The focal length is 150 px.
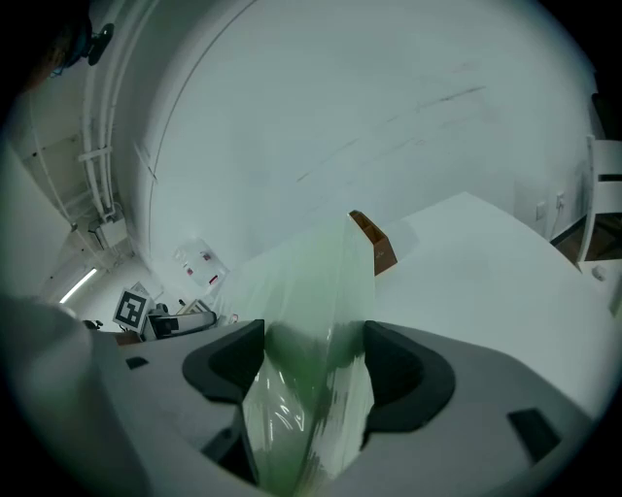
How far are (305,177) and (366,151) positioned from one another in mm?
295

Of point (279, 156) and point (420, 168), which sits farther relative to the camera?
point (279, 156)

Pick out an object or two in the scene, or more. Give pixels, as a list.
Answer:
- folder (316,319)

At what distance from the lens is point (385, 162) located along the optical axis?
0.526 m

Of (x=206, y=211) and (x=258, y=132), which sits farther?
(x=206, y=211)

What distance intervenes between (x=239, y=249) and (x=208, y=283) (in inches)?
20.11

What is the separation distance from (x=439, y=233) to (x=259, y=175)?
0.806 m

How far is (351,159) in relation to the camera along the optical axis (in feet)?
1.842

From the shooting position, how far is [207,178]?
2.613 ft

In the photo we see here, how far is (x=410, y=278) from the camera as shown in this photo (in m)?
0.262

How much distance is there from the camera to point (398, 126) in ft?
1.418

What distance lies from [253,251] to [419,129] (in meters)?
1.174

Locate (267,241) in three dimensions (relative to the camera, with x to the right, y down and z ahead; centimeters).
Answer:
(-29.4, -4.5, 93.6)

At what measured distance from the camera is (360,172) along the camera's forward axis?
57.9 centimetres

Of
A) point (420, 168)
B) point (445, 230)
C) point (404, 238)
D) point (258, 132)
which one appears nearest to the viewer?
point (445, 230)

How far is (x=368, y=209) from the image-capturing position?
2.150ft

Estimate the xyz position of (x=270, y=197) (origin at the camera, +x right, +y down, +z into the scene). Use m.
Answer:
(-0.229, -0.276, 0.761)

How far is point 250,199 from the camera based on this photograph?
803mm
